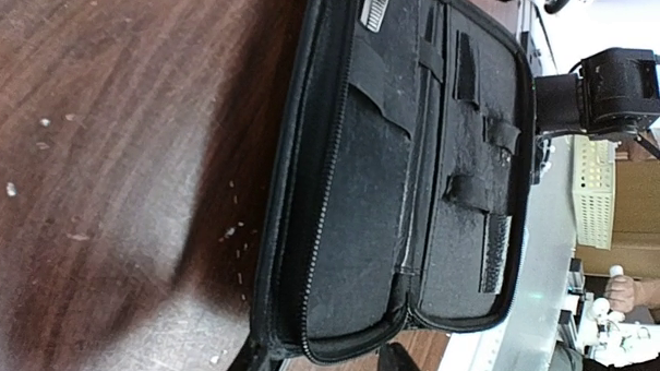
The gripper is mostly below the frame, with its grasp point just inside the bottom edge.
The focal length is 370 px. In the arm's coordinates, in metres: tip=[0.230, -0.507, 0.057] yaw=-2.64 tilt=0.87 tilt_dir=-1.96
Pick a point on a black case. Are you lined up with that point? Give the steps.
Black case: at (402, 178)
Spot straight below the gripper: (287, 343)
Offset right in the image: about 0.078 m
Offset up in the image: about 0.055 m
Image right, in the arm's axes = (cos(yaw), sin(yaw)) = (cos(-2.64), sin(-2.64)) = (-0.877, -0.481)
Image up, in the arm's axes = (-sin(yaw), cos(yaw)) = (0.481, -0.877)
Move = offset right * image right + offset up * image up = 0.078 * (-0.877, -0.481) + 0.055 * (0.481, -0.877) = (-0.042, -0.086) m
Goal = tip + move = (0.230, -0.507) + (-0.042, -0.086) = (0.188, -0.593) m
Distance to move = sqrt((-0.042)^2 + (-0.086)^2) = 0.096 m
Lined up (within 0.02 m)? 0.096 >= 0.02, so no
